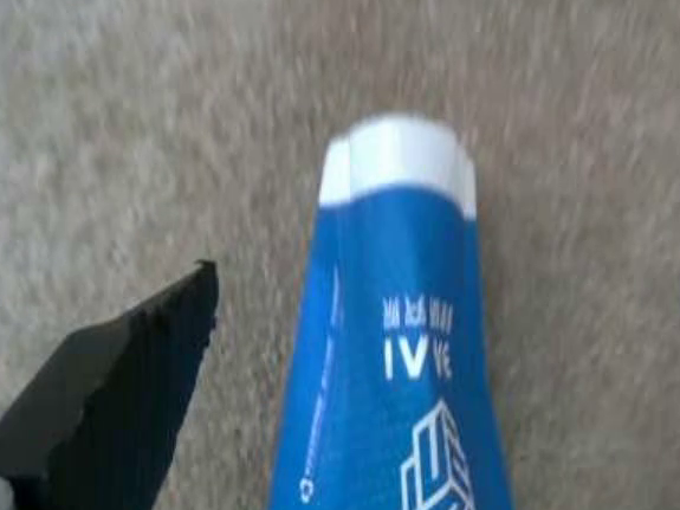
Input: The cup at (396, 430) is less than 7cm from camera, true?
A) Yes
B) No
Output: B
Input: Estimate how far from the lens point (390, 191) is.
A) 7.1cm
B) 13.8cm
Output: B
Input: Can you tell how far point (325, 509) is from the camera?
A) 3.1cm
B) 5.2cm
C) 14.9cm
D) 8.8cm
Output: C
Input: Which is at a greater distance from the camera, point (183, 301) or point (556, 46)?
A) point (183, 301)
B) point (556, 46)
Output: B
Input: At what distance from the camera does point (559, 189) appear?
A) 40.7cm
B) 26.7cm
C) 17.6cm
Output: C
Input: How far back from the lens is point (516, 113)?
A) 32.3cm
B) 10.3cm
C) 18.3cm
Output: C
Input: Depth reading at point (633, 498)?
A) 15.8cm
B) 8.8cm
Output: A
